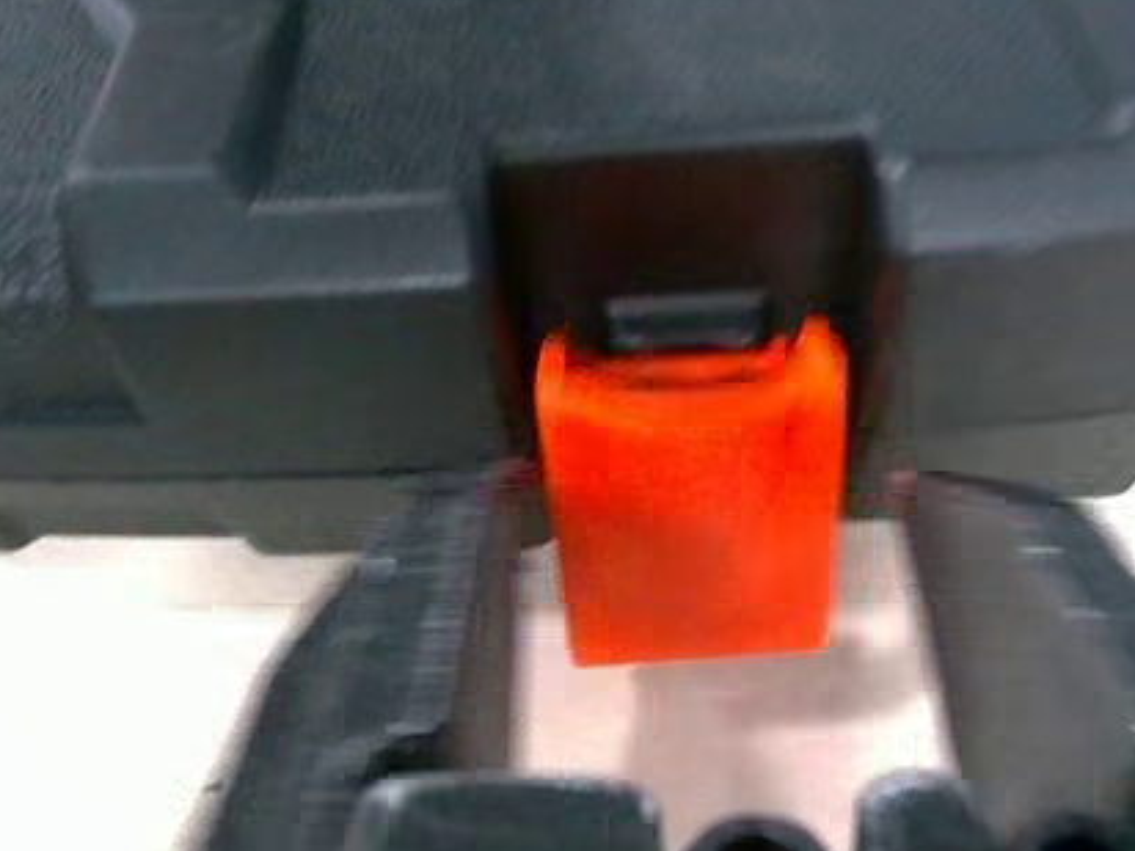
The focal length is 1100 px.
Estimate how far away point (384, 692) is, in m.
0.07
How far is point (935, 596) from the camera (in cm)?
9.9
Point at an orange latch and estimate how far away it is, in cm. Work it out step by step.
Position in the image: (692, 464)
Endpoints: (551, 502), (840, 484)
Size in pixels = √((840 - 551)² + (502 - 484)²) = 290 px
Physical size ≈ 2.7 cm
Depth = focal length × physical size / size in pixels = 1100 × 2.7 / 290 = 10.2 cm
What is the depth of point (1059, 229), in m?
0.09
